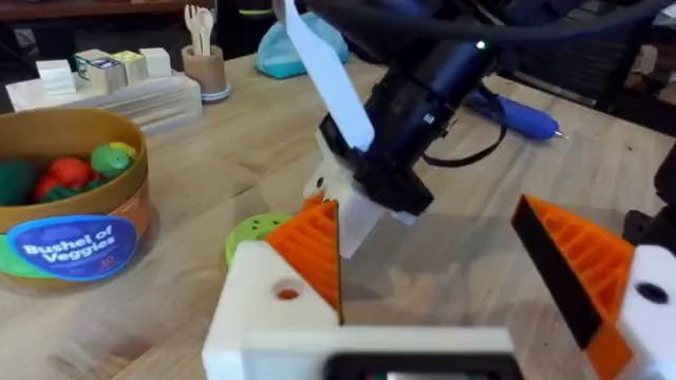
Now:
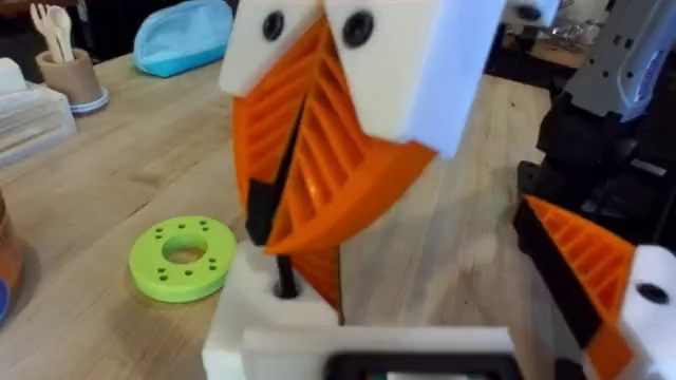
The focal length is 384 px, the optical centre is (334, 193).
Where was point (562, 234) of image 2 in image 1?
on the gripper
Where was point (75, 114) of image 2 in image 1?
[203, 101]
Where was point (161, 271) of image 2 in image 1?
hidden
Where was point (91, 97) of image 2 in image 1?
[218, 88]
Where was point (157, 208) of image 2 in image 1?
[258, 193]
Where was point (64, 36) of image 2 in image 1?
[206, 34]
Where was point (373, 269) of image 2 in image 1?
[449, 289]
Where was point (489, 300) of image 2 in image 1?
[570, 348]
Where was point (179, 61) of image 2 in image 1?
[293, 65]
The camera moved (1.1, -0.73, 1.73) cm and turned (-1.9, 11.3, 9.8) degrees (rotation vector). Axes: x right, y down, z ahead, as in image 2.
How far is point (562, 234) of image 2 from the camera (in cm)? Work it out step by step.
Match in image 1: it moves with the camera, so can't triangulate
Depth by eye ≈ 13.2 cm
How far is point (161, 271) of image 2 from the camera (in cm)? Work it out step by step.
Match in image 1: hidden, so can't triangulate
Depth by eye ≈ 31.8 cm
